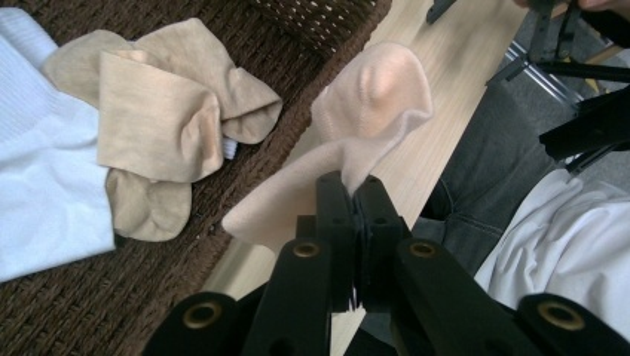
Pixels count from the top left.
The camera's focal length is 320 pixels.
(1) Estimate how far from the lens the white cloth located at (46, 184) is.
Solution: 0.235 meters.
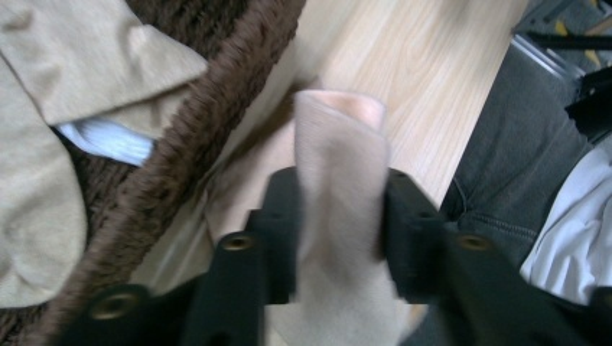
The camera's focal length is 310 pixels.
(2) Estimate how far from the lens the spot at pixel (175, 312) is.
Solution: 0.063 meters.
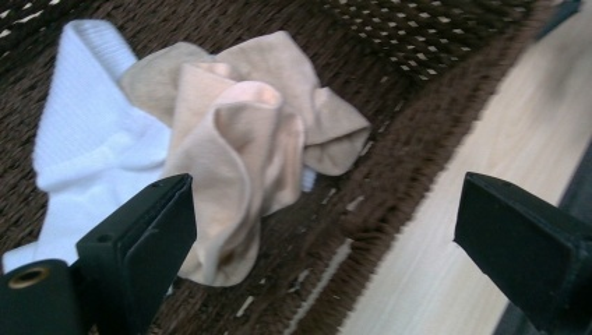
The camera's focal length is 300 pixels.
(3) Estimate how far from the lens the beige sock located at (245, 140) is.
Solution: 0.170 meters.
